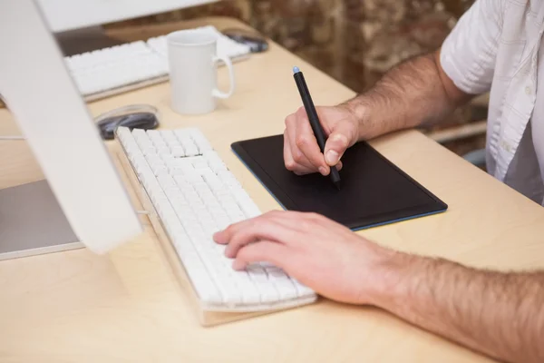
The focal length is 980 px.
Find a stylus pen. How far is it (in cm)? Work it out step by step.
Pixel: (314, 119)
Opposite edges: (295, 67), (339, 189)
Apparent size = sqrt((339 - 295)**2 + (189 - 67)**2) = 130 px
Real size ~ 15.1 cm
Distance = focal length * real size / apparent size = 980 * 15.1 / 130 = 113.8 cm
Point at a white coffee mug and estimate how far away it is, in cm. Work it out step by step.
Pixel: (195, 72)
Opposite edges: (189, 29), (200, 112)
Apparent size = sqrt((200 - 189)**2 + (112 - 29)**2) = 84 px
Real size ~ 11.1 cm
Distance = focal length * real size / apparent size = 980 * 11.1 / 84 = 129.5 cm
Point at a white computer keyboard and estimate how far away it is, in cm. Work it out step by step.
Pixel: (203, 214)
Opposite edges: (136, 129), (265, 309)
Apparent size = sqrt((265 - 136)**2 + (309 - 129)**2) = 221 px
Real size ~ 23.1 cm
Distance = focal length * real size / apparent size = 980 * 23.1 / 221 = 102.4 cm
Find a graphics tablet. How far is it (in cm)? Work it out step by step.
Pixel: (356, 191)
Opposite edges: (233, 150), (445, 210)
Apparent size = sqrt((445 - 233)**2 + (210 - 150)**2) = 220 px
Real size ~ 24.6 cm
Distance = focal length * real size / apparent size = 980 * 24.6 / 220 = 109.6 cm
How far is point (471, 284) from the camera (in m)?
0.90
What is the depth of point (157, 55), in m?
1.46
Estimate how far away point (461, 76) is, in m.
1.36
